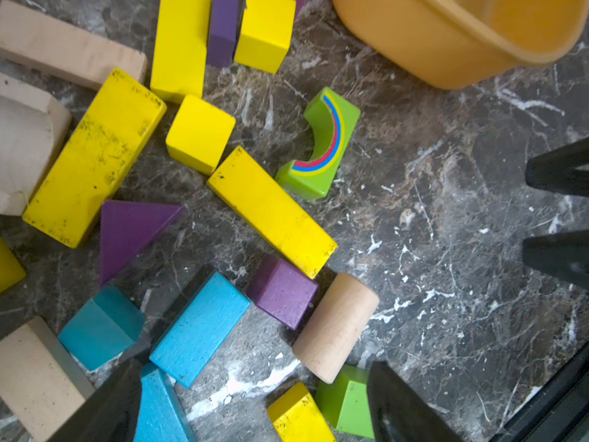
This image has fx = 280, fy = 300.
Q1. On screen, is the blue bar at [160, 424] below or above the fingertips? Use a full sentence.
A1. In the picture, the blue bar at [160, 424] is below the fingertips.

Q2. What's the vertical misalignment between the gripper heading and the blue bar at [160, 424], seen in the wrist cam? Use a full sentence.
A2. In the gripper's own frame, the blue bar at [160, 424]'s up/down displacement from the approach line is 8 cm down.

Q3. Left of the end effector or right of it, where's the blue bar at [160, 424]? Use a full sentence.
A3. Relative to my fingers, the blue bar at [160, 424] is on my left.

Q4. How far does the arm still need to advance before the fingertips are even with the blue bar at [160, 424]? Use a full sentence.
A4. Ignoring sideways offset, the blue bar at [160, 424] is ahead of the fingertips along the gripper's pointing direction by 3 cm.

